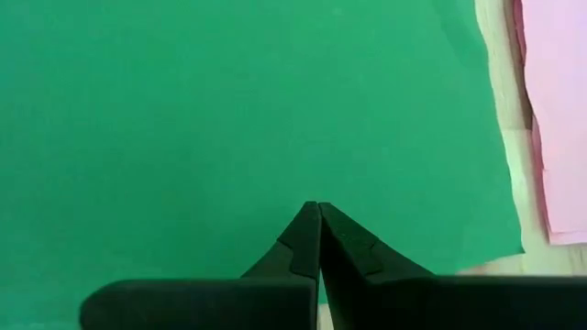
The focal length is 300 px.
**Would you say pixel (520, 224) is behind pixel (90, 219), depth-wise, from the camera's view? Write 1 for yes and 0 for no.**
1

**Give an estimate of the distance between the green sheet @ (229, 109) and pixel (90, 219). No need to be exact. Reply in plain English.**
The distance from the green sheet @ (229, 109) to pixel (90, 219) is 7 centimetres.

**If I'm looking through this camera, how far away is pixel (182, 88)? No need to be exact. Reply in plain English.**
From the viewpoint of this photo, pixel (182, 88) is 13 centimetres away.

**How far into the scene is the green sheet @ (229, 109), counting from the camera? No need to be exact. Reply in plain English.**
The distance from the camera to the green sheet @ (229, 109) is 13 centimetres.

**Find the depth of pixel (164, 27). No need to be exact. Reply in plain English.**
The scene depth at pixel (164, 27) is 13 centimetres.

